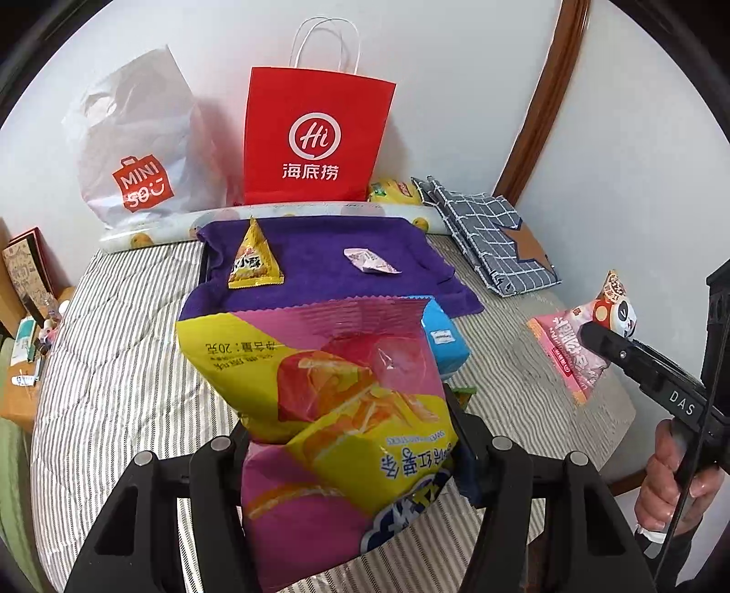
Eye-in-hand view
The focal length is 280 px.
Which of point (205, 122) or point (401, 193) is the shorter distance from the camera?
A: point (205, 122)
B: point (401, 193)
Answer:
A
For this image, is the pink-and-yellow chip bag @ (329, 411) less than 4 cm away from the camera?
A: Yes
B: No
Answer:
B
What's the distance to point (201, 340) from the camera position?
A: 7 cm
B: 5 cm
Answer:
A
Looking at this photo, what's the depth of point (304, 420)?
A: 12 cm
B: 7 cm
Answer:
B
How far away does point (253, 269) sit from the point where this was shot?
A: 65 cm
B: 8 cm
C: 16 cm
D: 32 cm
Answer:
D
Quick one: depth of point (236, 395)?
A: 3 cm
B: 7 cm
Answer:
B
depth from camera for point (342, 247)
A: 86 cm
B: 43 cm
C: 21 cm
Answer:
B
